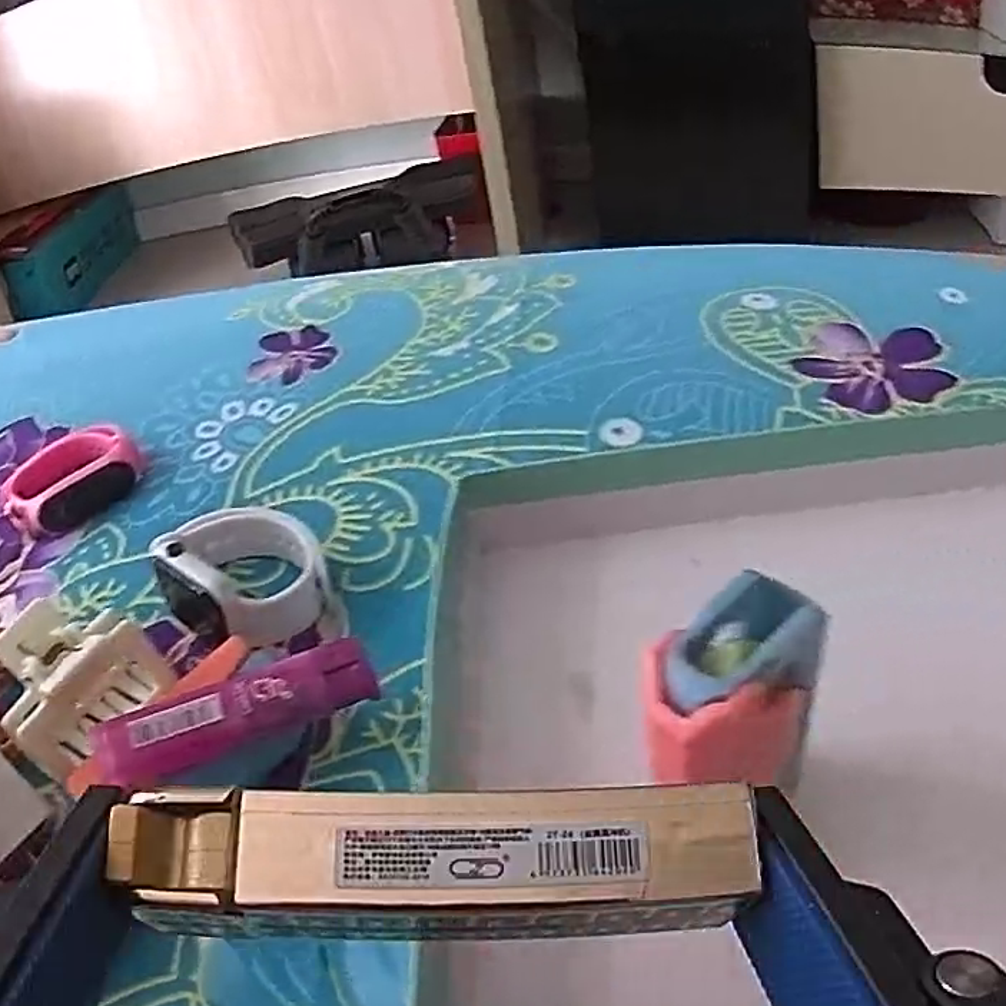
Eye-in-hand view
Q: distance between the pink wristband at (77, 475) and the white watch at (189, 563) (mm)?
101
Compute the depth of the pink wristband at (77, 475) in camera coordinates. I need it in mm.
331
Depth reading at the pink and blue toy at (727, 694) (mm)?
145
